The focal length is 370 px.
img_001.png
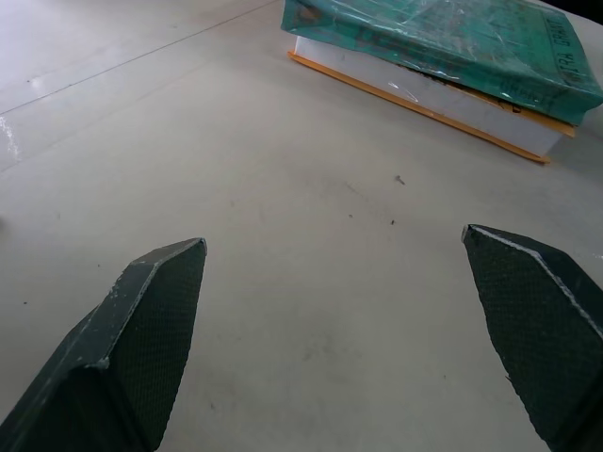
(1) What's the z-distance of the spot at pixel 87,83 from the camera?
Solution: 22.9 cm
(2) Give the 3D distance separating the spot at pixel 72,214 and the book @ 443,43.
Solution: 25.3 cm
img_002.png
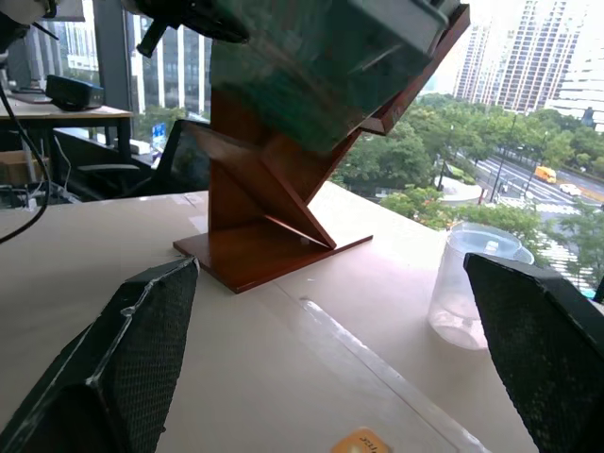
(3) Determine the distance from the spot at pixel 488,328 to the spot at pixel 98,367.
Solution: 8.4 cm
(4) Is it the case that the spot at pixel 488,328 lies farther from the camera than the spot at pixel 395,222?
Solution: Nope
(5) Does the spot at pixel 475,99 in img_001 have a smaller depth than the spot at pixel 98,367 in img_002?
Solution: Nope
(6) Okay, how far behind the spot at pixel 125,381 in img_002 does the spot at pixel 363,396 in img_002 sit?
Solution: 24.5 cm
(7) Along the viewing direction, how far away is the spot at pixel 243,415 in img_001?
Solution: 12.4 cm
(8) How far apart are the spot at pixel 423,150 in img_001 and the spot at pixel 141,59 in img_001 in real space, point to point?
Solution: 20.5 cm
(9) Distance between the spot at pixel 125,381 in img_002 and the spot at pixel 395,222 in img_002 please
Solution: 68.4 cm
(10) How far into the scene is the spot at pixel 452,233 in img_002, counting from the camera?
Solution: 38.2 cm
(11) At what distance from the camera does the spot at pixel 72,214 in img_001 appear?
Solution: 16.5 cm
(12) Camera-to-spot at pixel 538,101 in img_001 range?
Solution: 25.3 cm
